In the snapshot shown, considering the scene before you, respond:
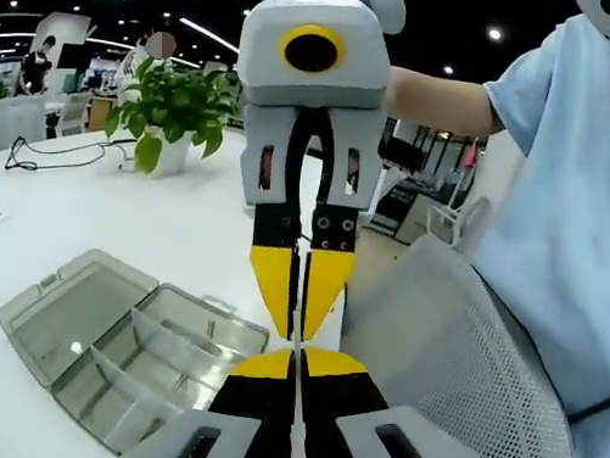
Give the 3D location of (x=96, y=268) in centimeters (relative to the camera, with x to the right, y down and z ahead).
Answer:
(-23.4, 4.3, 21.7)

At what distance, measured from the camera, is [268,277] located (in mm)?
120

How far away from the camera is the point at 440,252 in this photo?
0.903 feet

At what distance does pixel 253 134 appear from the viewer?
0.135 m

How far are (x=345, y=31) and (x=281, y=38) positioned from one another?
26 millimetres

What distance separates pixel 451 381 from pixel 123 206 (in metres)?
0.553

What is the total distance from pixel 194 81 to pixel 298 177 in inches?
22.10

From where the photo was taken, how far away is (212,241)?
398 millimetres

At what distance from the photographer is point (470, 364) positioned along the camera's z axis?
17.1 cm

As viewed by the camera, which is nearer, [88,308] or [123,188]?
[88,308]

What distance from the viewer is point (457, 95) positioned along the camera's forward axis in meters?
0.265

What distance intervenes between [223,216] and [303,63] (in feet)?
1.416

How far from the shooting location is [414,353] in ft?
0.742

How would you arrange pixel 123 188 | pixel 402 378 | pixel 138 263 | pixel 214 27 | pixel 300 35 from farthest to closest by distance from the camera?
pixel 214 27 → pixel 123 188 → pixel 138 263 → pixel 402 378 → pixel 300 35

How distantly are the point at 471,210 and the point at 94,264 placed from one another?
289.2 centimetres

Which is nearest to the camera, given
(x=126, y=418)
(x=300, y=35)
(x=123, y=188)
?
(x=300, y=35)

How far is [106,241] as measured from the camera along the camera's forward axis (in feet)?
0.961

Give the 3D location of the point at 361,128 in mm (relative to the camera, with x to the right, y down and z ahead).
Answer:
(31, -54, 130)

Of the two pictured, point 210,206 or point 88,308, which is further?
point 210,206

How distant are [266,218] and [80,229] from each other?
1.199 ft

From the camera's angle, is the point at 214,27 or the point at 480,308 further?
the point at 214,27

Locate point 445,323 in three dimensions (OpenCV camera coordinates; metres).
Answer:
(0.143, 0.094, 0.220)

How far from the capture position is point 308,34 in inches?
3.19
